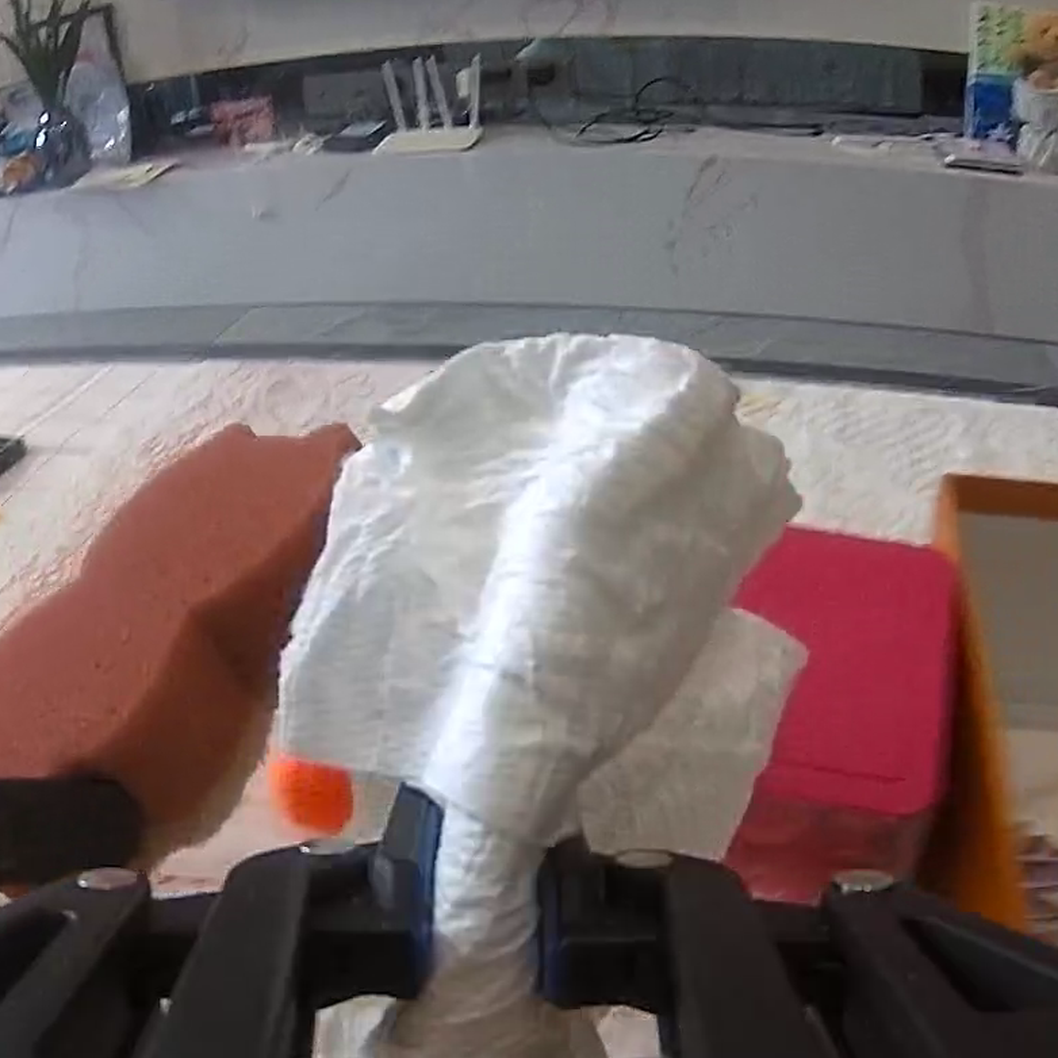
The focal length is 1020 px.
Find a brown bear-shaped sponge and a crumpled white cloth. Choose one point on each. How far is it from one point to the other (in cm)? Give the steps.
Brown bear-shaped sponge: at (141, 632), depth ≈ 16.9 cm
Crumpled white cloth: at (574, 578), depth ≈ 10.2 cm
Difference in the image plane ≈ 7.0 cm
Depth difference = 16.9 − 10.2 = 6.7 cm
Straight-line distance = √(difference in the image plane² + depth difference²) = √(7.0² + 6.7²) = 9.7 cm
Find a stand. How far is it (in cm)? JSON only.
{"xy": [122, 217], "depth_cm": 195.9}
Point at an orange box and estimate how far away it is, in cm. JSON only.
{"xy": [985, 785], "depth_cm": 23.7}
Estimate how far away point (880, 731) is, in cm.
24.6
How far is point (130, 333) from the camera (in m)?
1.960
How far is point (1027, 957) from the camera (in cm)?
7.1
